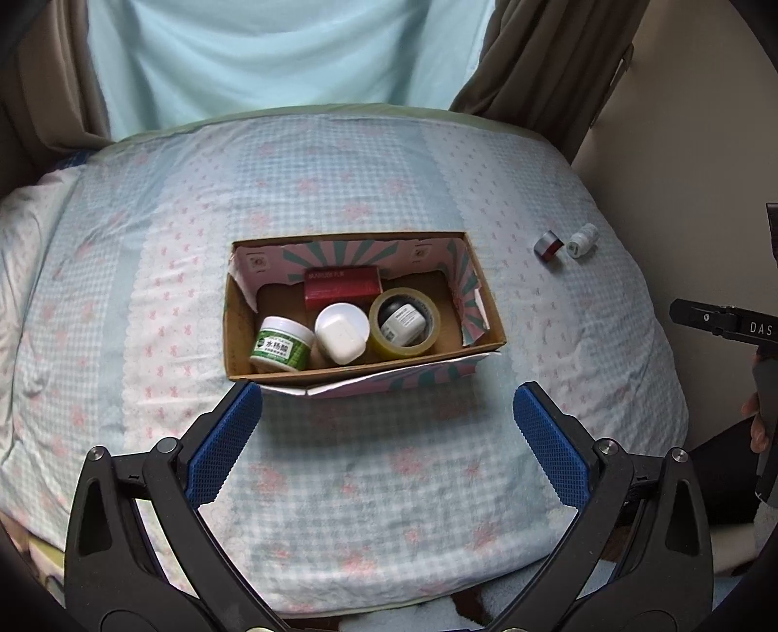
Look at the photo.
Poking the tape roll so it drifts away from the white bottle at (581, 241): right or left side, as the camera sees it?
Right.
Scanning the photo from the right edge inward, does the green-labelled jar show up earlier than the tape roll?
No.
If you traced a finger across the picture starting from its left side, would it hit the green-labelled jar after the white bottle at (581, 241)?
No.
